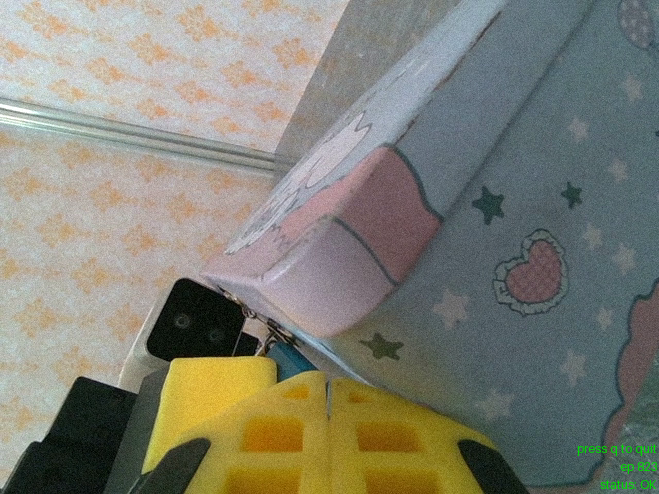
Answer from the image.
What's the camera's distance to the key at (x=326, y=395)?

About 8.0cm.

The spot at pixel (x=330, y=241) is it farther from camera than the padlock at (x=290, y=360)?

No.

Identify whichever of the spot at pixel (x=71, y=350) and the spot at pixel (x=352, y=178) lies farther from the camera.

The spot at pixel (x=71, y=350).

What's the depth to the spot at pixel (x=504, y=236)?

About 7.8cm.

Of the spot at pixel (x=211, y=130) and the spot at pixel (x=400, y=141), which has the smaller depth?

The spot at pixel (x=400, y=141).

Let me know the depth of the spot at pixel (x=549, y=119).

About 8.1cm.

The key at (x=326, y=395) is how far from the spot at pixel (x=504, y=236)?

About 4.7cm.

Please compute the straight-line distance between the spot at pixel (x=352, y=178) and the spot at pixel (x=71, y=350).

About 70.3cm.

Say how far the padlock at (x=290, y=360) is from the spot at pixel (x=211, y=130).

About 69.4cm.

